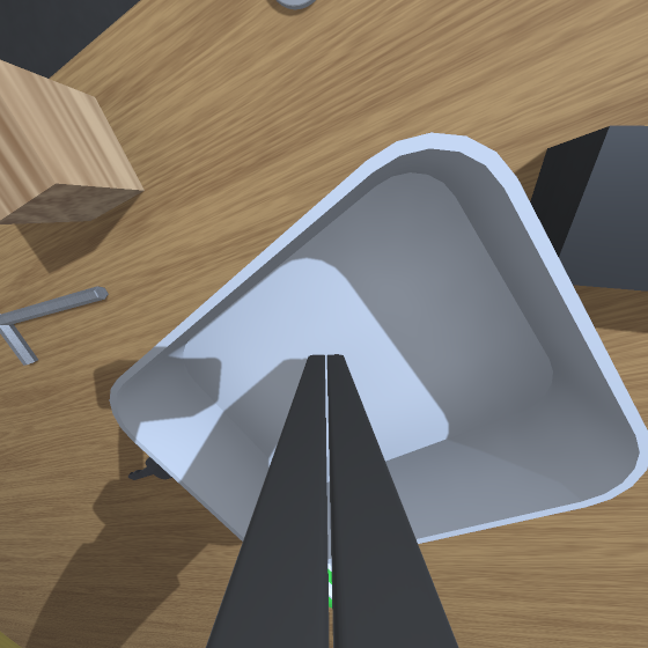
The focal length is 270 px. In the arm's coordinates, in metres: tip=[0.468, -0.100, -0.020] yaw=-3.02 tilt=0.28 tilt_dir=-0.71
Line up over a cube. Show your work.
Cube: pixel (57, 153)
Going straight down, the gripper lands at: (331, 344)
Offset right in the picture ~ -0.086 m
Offset up in the picture ~ 0.077 m
Picture right, in the arm's axes = (cos(yaw), sin(yaw)) = (cos(-3.02), sin(-3.02)) = (-0.993, -0.121)
Picture up, in the arm's axes = (-sin(yaw), cos(yaw)) = (0.121, -0.993)
Move = offset right * picture right + offset up * picture up = -0.086 * (-0.993, -0.121) + 0.077 * (0.121, -0.993) = (0.095, -0.066) m
Target = tip + move = (0.468, -0.100) + (0.095, -0.066) = (0.563, -0.166) m
Distance to move = sqrt(0.095**2 + (-0.066)**2) = 0.116 m
Lined up before the move (within 0.02 m)? 0.116 >= 0.02, so no
